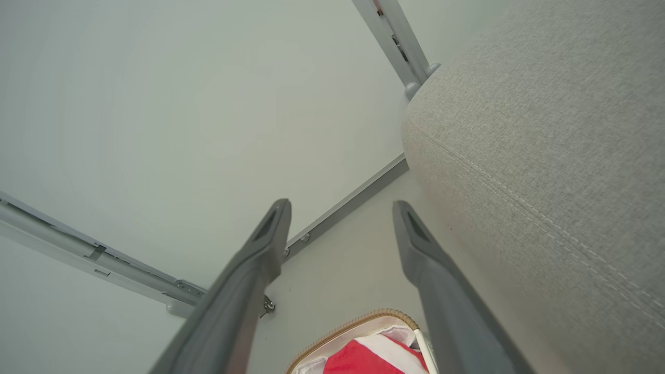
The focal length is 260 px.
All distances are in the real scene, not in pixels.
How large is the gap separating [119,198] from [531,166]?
936mm

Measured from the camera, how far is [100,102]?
0.566 m

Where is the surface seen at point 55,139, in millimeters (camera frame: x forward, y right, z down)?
(589, -687, -165)

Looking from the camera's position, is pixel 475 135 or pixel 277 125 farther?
pixel 277 125

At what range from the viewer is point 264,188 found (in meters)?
0.774

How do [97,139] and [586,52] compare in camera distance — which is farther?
[97,139]

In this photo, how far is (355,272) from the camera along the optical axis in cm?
74.1

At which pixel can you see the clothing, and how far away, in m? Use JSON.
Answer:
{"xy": [363, 358], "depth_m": 0.438}

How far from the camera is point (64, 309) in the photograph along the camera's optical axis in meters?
0.581

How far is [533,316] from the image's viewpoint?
23.8 centimetres

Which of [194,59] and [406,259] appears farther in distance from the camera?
[194,59]

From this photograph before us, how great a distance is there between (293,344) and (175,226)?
52.1cm

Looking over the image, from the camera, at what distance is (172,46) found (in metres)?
0.535

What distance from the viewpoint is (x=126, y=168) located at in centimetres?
67.0

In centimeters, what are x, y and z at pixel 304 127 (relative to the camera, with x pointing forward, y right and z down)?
(68.6, -7.8, -21.5)

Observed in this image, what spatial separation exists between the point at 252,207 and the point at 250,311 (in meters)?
0.771

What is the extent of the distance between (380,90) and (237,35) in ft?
1.188

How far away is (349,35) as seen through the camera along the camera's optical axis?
582mm
